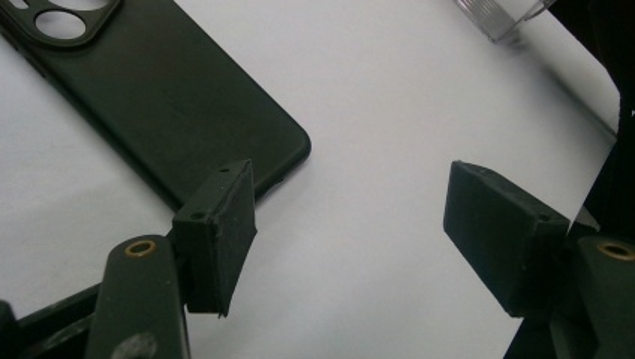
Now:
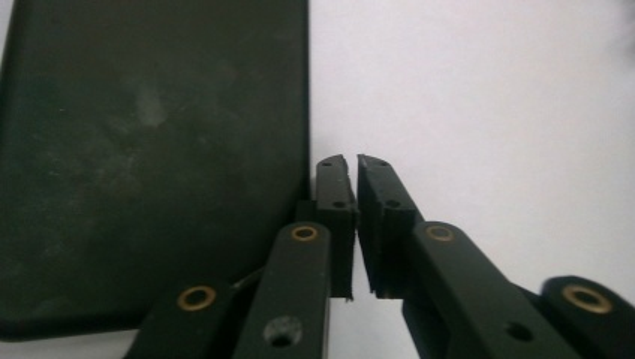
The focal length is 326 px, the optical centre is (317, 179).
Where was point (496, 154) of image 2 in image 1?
[367, 136]
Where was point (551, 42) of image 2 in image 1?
[419, 69]
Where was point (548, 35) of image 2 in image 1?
[416, 64]
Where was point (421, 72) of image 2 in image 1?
[298, 80]
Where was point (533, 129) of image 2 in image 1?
[403, 123]
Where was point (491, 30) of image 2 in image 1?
[362, 59]
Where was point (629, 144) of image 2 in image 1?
[503, 141]
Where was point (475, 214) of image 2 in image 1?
[346, 175]
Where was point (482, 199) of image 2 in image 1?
[353, 165]
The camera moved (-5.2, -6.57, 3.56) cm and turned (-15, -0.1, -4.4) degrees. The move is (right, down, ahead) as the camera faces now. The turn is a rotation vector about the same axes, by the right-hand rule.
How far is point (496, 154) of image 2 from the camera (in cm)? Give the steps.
In image 1: (367, 136)
Lens distortion: small
Corrected for the turn = (367, 136) rotated by (15, 0.1, 4.4) degrees = (378, 48)
Shift in x = 378 - 496 = -118 px
Pixels from centre = 378 - 317 = 61 px
Depth = (focal length × move right - pixels from centre × move ahead) / shift = (326 × (-5.2) - 61 × 3.56) / (-118) = (-1695.2 - 217.16) / (-118) = -1912.36 / (-118) = 16.2 cm
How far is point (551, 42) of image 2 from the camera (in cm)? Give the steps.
In image 1: (419, 69)
Lens distortion: small
Corrected for the turn = (419, 69) rotated by (15, 0.1, 4.4) degrees = (446, -28)
Shift in x = 446 - 551 = -105 px
Pixels from centre = 446 - 317 = 129 px
Depth = (focal length × move right - pixels from centre × move ahead) / shift = (326 × (-5.2) - 129 × 3.56) / (-105) = (-1695.2 - 459.24) / (-105) = -2154.44 / (-105) = 20.5 cm
